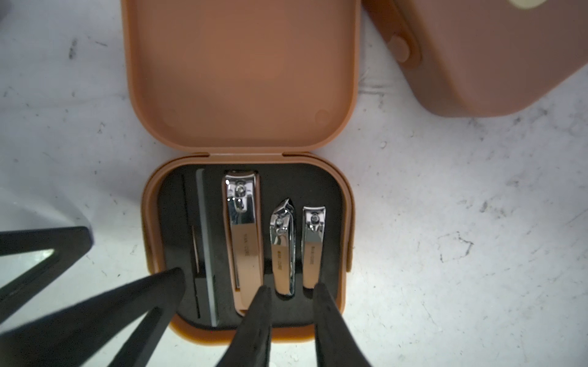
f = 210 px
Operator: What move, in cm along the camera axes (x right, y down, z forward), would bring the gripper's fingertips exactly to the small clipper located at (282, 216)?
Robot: (-0.5, -3.2, 1.6)
